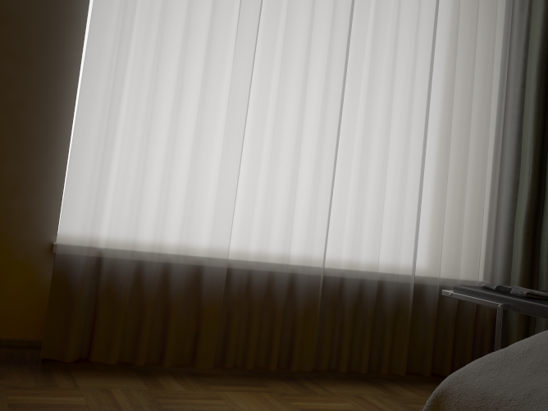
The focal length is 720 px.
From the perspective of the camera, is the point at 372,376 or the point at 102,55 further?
the point at 372,376

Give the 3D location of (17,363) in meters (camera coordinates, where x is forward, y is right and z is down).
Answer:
(2.83, -1.00, 0.61)

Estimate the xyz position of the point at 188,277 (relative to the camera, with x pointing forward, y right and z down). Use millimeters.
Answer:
(3014, -354, 295)

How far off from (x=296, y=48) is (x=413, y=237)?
1019 millimetres

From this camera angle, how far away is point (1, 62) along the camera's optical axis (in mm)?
2736

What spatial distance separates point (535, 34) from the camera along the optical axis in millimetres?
3572

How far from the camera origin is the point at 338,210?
10.8ft

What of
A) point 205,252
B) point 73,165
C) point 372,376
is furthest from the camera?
point 372,376

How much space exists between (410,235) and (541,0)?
51.9 inches

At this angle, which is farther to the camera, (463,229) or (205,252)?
(463,229)

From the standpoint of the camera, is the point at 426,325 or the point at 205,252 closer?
the point at 205,252

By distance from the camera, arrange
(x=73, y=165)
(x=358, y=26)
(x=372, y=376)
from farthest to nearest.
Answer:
(x=372, y=376), (x=358, y=26), (x=73, y=165)

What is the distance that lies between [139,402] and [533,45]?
2477 mm

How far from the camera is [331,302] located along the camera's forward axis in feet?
10.8

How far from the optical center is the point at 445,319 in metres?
3.54

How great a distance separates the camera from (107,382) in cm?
277

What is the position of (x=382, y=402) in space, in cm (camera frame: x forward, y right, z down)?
(306, 43, 78)

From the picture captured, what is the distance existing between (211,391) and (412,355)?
3.57 feet

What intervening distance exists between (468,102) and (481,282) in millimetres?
870

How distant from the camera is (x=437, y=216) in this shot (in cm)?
348

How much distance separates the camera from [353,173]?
3.32 m

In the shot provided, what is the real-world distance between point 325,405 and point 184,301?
68cm

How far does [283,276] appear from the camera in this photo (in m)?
3.15
